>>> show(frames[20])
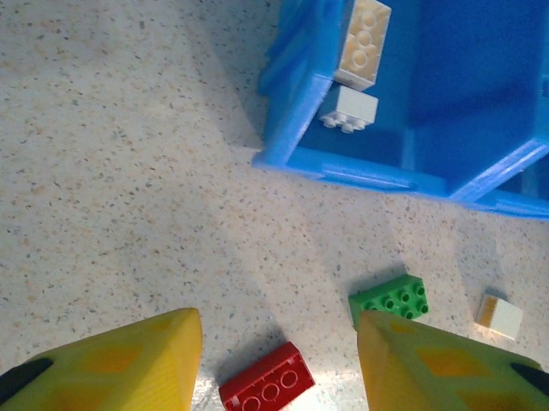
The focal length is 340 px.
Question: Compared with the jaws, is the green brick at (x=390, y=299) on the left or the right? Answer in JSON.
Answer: {"value": "right"}

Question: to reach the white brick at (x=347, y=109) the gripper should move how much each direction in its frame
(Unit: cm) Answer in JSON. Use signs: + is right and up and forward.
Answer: {"right_cm": 4.8, "up_cm": 2.6, "forward_cm": 17.6}

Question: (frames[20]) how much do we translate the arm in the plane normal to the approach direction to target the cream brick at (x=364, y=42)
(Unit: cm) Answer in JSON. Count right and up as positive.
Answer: {"right_cm": 6.3, "up_cm": 6.9}

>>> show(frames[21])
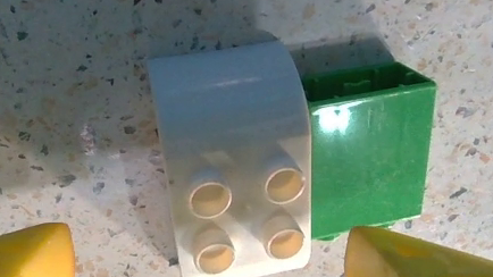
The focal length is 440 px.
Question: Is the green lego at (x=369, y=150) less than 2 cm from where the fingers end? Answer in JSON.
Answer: {"value": false}

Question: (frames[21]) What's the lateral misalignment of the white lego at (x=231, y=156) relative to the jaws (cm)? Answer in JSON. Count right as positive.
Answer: {"right_cm": 0.5}

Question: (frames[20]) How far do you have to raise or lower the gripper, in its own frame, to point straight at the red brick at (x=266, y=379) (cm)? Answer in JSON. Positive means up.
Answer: {"up_cm": -14.8}

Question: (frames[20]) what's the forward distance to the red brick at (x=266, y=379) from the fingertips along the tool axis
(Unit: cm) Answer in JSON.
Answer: {"value_cm": 8.8}

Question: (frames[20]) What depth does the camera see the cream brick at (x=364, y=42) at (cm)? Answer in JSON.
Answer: {"value_cm": 25.1}

